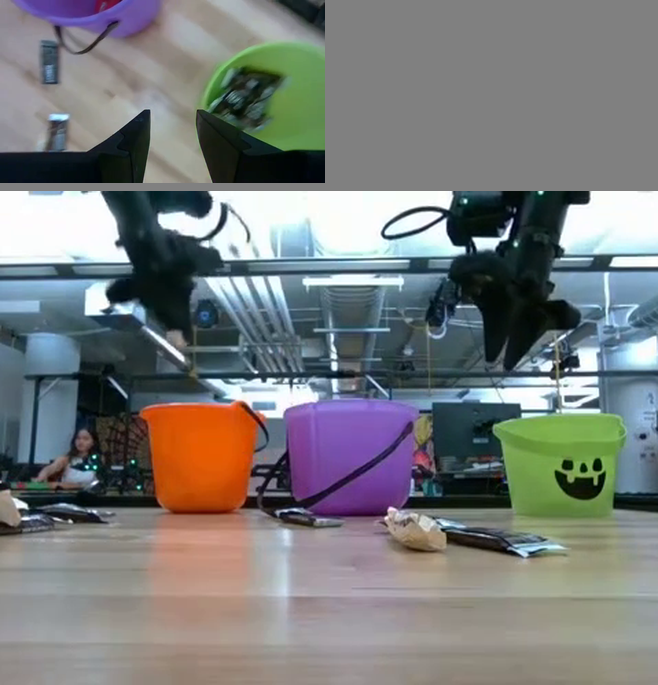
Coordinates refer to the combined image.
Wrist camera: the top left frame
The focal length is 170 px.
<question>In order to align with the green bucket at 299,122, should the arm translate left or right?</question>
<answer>Right.</answer>
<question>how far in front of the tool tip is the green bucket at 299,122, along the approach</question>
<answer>87 millimeters.</answer>
